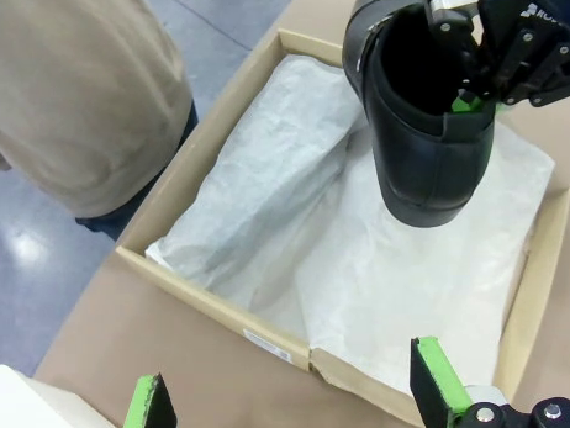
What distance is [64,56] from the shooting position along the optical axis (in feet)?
1.660

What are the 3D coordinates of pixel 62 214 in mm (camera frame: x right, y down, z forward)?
(-922, -3, 1705)

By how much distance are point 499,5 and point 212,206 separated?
33.9 cm

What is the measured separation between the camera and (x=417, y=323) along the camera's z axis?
40.3 cm

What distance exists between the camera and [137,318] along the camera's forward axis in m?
0.505

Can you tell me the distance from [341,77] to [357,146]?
0.087m

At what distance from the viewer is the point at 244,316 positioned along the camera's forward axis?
0.372 meters

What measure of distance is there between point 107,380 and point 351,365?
0.299 m

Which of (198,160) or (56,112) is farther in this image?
(56,112)

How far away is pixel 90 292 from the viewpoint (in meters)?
0.524

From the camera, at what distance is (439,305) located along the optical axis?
0.418 metres

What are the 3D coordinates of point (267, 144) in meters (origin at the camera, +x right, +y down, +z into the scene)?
(-0.019, -0.076, 0.491)

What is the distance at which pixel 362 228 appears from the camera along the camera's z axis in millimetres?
414

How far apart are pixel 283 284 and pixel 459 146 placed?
313mm

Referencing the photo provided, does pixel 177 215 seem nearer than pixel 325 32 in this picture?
Yes

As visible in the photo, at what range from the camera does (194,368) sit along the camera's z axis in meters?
0.476

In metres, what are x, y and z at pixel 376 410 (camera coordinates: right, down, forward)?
(0.101, 0.208, 0.441)

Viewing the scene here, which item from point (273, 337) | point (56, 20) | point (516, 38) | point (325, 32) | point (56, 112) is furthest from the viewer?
point (325, 32)

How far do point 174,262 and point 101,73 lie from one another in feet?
1.028

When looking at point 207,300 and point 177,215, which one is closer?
point 207,300

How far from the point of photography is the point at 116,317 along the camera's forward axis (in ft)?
1.667

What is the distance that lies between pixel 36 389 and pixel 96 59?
1.403 ft

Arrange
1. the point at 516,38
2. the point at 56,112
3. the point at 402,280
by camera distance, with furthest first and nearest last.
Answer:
1. the point at 56,112
2. the point at 402,280
3. the point at 516,38
